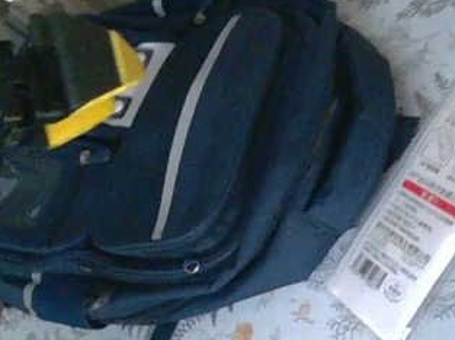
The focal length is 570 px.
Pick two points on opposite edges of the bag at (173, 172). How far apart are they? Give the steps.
True size ~ 38.6 cm
Edge pixels: (32, 314), (334, 12)
Size in the image = sqrt((334 - 32)**2 + (314 - 12)**2) = 427 px
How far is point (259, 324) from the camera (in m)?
0.438
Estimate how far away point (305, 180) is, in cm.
39.6
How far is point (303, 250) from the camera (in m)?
0.411
